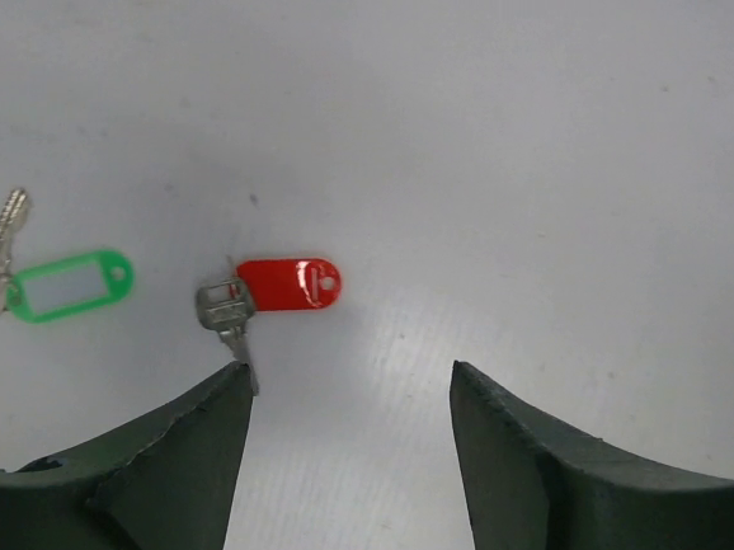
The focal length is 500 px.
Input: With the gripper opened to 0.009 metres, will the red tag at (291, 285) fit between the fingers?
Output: No.
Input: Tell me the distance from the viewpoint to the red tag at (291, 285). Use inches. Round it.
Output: 9 inches.
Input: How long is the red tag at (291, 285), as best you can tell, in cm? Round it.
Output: 4 centimetres.
